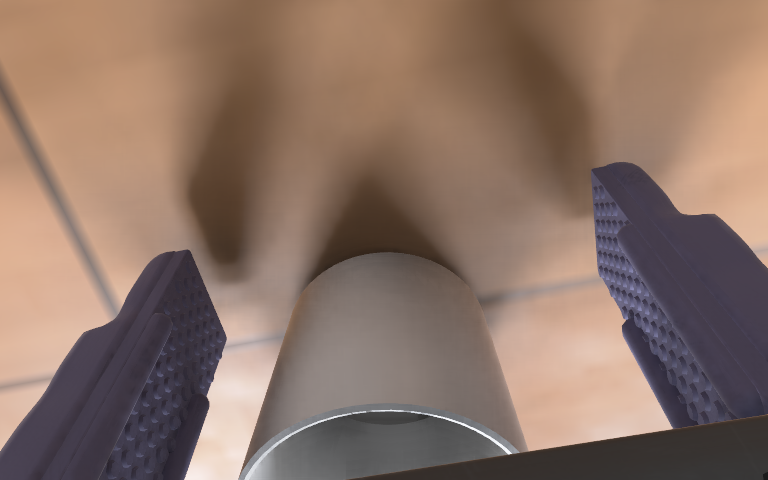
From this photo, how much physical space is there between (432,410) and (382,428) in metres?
0.074

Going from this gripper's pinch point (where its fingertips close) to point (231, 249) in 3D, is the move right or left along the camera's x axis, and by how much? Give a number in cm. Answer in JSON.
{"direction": "left", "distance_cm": 4.2}

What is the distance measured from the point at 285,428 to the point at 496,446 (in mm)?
60

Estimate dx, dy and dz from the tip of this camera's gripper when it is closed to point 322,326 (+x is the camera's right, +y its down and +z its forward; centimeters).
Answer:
(-1.6, 1.4, -1.7)

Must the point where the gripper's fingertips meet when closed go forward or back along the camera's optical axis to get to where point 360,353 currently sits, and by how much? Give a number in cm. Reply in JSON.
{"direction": "back", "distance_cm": 3.1}

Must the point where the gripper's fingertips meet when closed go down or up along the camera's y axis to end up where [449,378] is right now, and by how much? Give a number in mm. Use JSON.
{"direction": "down", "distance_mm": 21}

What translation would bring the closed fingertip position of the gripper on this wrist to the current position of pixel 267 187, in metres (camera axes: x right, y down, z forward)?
(-0.031, -0.018, 0.001)

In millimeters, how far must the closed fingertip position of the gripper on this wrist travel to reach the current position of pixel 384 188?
18

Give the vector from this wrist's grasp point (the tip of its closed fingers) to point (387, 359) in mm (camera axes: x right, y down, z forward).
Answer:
(-2, 18, -34)

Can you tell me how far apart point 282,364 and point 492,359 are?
0.046 metres

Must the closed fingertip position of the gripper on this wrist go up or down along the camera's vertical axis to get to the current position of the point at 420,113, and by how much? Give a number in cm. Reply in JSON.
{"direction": "up", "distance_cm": 3.4}

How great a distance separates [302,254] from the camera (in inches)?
6.44

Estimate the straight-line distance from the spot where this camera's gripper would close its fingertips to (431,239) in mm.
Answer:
13

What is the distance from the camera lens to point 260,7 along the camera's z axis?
0.442ft

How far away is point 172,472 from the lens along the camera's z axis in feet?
0.393

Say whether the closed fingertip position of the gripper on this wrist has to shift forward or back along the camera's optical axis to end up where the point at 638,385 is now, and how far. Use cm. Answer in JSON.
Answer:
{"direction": "forward", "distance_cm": 3.0}

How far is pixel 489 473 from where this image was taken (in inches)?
2.50

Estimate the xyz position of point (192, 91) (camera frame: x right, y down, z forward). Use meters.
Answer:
(-0.044, -0.034, 0.143)

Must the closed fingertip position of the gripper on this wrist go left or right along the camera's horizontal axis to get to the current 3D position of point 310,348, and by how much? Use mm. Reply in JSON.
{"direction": "left", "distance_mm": 18}

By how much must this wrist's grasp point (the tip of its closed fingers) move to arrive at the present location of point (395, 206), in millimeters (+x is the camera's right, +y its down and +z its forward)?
(0, -13, 3)
